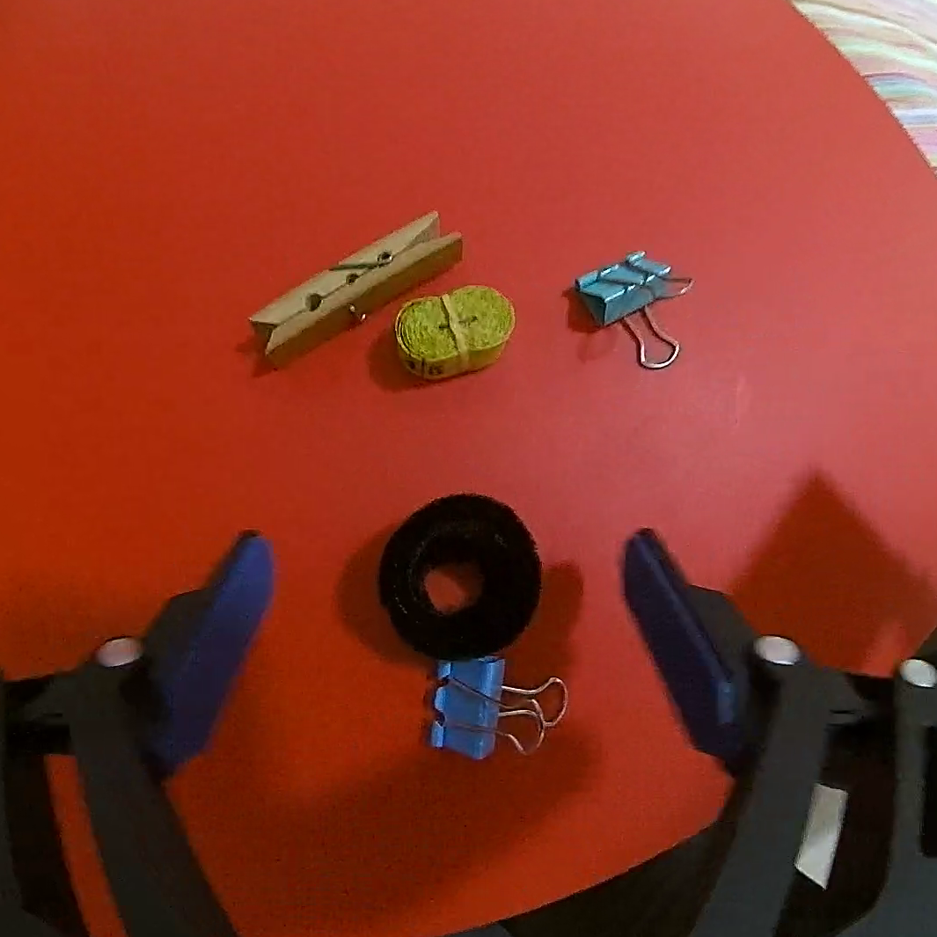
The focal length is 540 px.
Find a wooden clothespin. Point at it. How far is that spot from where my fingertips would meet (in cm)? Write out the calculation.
Where the fingertips would meet: pixel (447, 544), depth ~ 13.1 cm
Wooden clothespin: pixel (355, 288), depth ~ 13.8 cm
Ahead = object depth - fingertip depth = 13.8 - 13.1 = 0.7 cm
Right of the fingertips ~ -2.4 cm
Down from the fingertips ~ -6.5 cm
Total distance = sqrt(ahead**2 + right**2 + down**2) = sqrt(0.7**2 + (-2.4)**2 + (-6.5)**2) = 7.0 cm
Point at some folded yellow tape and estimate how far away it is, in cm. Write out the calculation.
Location: (457, 329)
Edge pixels: (397, 347), (515, 317)
Span in pixels = sqrt((515 - 397)**2 + (347 - 317)**2) = 122 px
Actual span ~ 3.1 cm
Distance = focal length * actual span / span in pixels = 540 * 3.1 / 122 = 13.7 cm
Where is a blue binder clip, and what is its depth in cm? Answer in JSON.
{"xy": [467, 707], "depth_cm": 11.6}
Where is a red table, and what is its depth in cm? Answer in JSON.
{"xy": [355, 72], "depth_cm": 17.7}
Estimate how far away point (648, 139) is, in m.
0.172
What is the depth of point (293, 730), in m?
0.119
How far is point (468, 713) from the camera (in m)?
0.115
